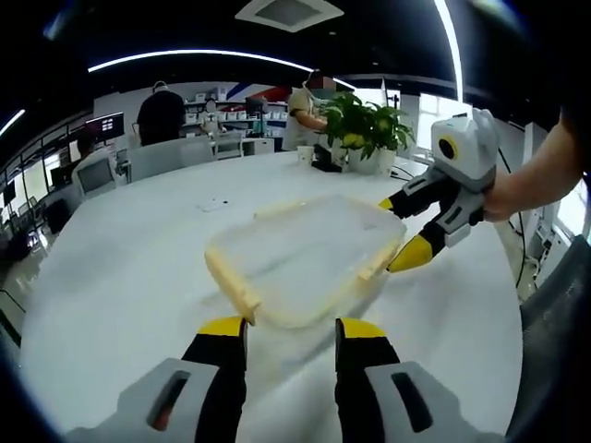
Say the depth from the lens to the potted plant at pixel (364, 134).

60.0 centimetres

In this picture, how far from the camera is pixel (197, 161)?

88.2 centimetres

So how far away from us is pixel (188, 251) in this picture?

24.6 centimetres

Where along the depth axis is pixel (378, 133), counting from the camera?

59.1 centimetres

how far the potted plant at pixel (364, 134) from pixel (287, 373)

70.6 centimetres

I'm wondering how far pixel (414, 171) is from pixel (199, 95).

553.5 centimetres

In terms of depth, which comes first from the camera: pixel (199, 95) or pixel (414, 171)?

pixel (414, 171)

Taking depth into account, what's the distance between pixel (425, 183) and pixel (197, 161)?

99.4 centimetres

